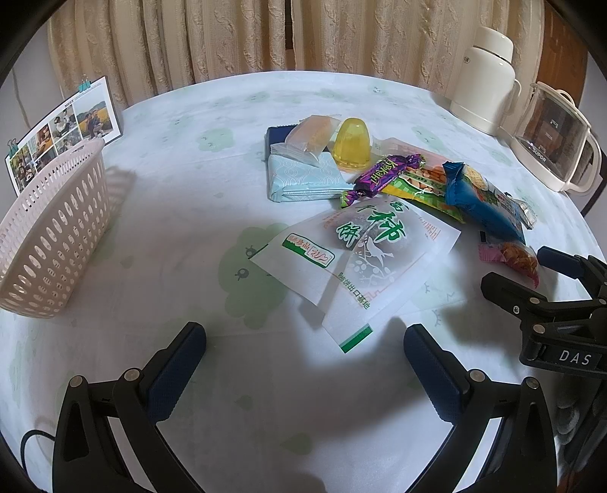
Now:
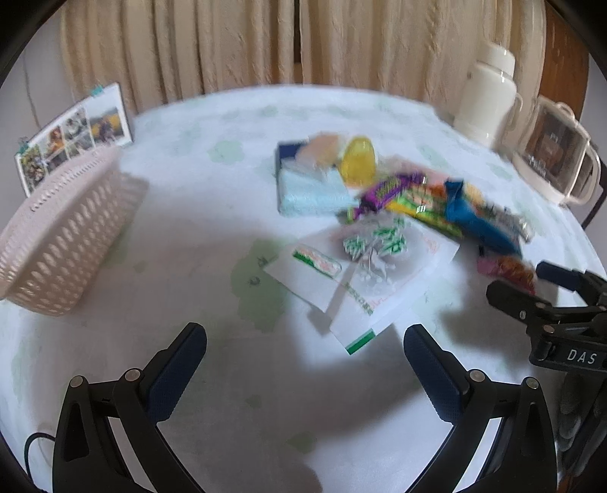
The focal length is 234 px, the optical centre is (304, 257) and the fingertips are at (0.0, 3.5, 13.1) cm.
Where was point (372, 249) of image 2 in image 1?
[367, 236]
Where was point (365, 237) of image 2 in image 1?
[360, 224]
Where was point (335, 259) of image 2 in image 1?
[328, 248]
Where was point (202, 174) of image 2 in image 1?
[190, 163]
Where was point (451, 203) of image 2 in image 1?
[451, 186]
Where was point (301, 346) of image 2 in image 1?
[293, 343]
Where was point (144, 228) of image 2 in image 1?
[131, 221]
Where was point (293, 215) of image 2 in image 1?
[284, 201]
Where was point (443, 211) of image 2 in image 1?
[442, 195]
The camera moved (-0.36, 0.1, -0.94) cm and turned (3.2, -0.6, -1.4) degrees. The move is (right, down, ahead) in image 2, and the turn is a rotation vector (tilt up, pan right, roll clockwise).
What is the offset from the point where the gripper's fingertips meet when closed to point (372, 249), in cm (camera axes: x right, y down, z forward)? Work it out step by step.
Same point in image 1: (367, 236)
Lens distortion: small
Corrected for the turn = (367, 236) rotated by (-3.2, 0.6, 1.4) degrees = (370, 251)
Parallax in x = 370 - 372 = -2 px, too small to triangulate
Depth ≈ 12.2 cm
Right of the camera ≈ 3.7 cm
Down from the camera ≈ -0.4 cm
From the fingertips = (right, down, depth) - fingertips = (3.7, -0.4, 12.2) - (0.0, 3.5, 13.1) = (3.7, -3.9, -0.9) cm
Between the fingers? no
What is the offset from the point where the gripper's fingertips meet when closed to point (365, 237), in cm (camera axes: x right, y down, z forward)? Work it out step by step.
Same point in image 1: (360, 224)
Lens distortion: small
Corrected for the turn = (360, 224) rotated by (-3.2, 0.6, 1.4) degrees = (363, 239)
Parallax in x = 363 - 365 = -2 px, too small to triangulate
Depth ≈ 12.8 cm
Right of the camera = (x - centre x) * depth / focal length = (365 - 304) * 12.8 / 234 = 3.3 cm
Down from the camera = (y - centre y) * depth / focal length = (237 - 257) * 12.8 / 234 = -1.1 cm
From the fingertips = (right, down, depth) - fingertips = (3.3, -1.1, 12.8) - (0.0, 3.5, 13.1) = (3.3, -4.6, -0.3) cm
Between the fingers? no
